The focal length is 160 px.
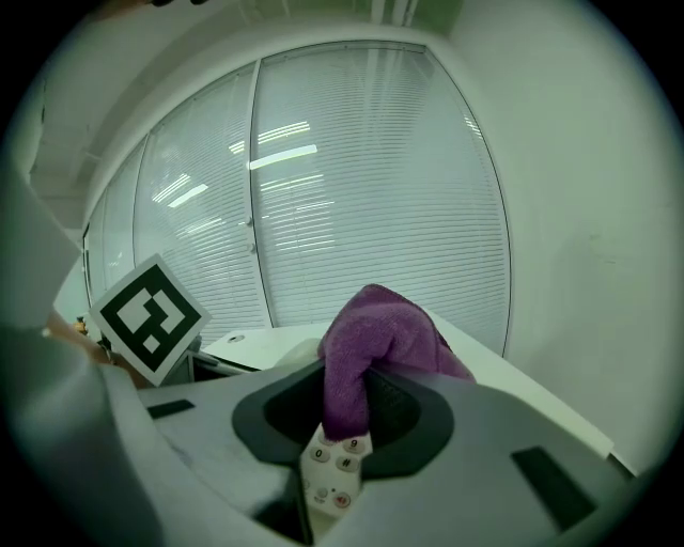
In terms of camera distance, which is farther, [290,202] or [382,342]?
[290,202]

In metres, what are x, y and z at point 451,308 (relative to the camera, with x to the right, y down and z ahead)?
(0.465, 0.142, 0.602)

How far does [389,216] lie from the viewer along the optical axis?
57.1cm

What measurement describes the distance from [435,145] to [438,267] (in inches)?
20.85

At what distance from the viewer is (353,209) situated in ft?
1.88

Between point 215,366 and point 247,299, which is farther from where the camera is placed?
point 247,299

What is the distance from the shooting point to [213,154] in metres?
0.55

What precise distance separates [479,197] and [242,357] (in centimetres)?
107.6

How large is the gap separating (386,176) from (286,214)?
411mm

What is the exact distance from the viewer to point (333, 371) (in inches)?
3.45

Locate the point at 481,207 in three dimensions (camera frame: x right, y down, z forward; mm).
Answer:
(612, -296, 547)

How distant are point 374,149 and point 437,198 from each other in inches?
12.57

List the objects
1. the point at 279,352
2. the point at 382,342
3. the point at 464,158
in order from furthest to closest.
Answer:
the point at 464,158 > the point at 279,352 > the point at 382,342

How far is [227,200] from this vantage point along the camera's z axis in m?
0.57

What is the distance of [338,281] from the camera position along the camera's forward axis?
0.61 meters

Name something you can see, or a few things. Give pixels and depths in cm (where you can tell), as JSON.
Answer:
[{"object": "purple cloth", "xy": [379, 331], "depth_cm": 9.5}, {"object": "keypad", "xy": [331, 474]}]

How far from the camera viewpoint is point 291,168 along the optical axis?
0.56m

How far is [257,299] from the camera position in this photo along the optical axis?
615 millimetres
